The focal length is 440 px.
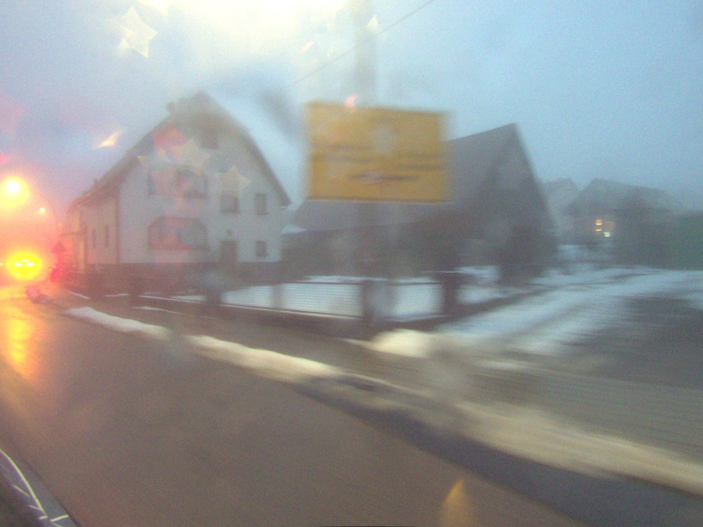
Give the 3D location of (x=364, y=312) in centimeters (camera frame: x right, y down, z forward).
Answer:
(28, 98, 914)

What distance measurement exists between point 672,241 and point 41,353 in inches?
835

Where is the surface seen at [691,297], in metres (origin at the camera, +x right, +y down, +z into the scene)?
(7.76, 0.75, 9.65)

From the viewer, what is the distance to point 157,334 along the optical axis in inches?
375

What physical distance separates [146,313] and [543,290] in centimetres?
1175

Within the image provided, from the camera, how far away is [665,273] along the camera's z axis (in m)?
15.3

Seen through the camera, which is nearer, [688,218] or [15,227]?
[15,227]

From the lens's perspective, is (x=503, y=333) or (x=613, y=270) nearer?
(x=503, y=333)

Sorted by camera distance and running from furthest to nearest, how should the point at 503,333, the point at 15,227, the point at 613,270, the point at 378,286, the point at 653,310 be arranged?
the point at 613,270 > the point at 378,286 > the point at 653,310 > the point at 503,333 > the point at 15,227

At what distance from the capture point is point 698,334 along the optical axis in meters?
6.60

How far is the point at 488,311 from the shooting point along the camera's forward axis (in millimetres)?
9787

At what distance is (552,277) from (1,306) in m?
22.7

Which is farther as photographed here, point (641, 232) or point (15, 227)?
point (641, 232)

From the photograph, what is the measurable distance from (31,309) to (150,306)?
6.51 meters

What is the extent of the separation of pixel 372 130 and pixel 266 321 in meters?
8.51

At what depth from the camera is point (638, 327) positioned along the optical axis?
721 cm

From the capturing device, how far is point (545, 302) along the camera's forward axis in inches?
416

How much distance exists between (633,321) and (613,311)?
1.39m

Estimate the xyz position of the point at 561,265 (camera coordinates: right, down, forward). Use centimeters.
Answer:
(707, 7, 1444)

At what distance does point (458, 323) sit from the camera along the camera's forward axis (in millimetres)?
8905

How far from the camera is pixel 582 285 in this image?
1228 cm

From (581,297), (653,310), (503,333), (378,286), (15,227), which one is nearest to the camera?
(15,227)

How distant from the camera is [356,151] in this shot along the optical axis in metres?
1.86
